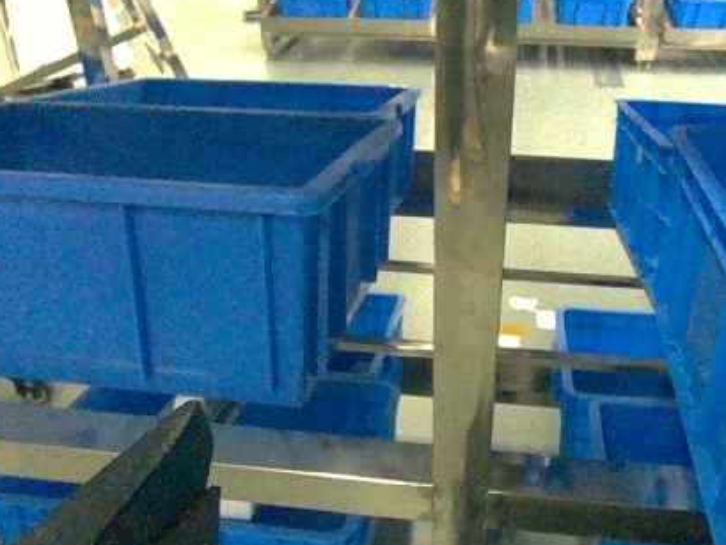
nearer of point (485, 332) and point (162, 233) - Point (485, 332).
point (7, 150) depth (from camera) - 88.1 centimetres.
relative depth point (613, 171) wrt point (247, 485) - 47.9 centimetres.
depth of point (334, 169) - 55.2 centimetres.
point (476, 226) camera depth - 37.6 centimetres.
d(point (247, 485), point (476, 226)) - 26.9 centimetres.
